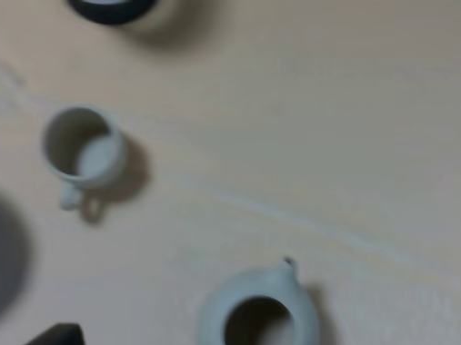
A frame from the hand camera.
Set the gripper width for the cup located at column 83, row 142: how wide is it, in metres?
About 0.056 metres
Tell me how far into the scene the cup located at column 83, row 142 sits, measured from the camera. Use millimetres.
About 430 millimetres
